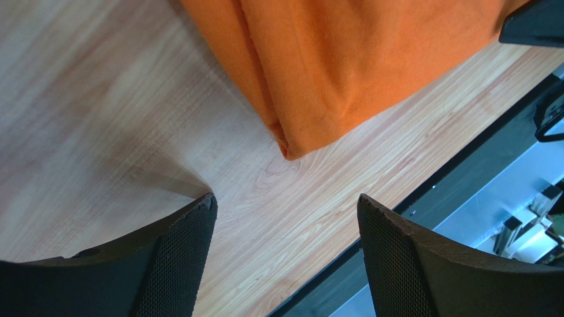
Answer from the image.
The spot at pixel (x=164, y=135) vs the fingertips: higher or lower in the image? higher
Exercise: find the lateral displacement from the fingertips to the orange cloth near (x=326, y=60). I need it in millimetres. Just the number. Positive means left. -16
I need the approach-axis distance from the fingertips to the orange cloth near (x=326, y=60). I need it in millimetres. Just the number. 21
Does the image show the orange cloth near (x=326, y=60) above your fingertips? yes
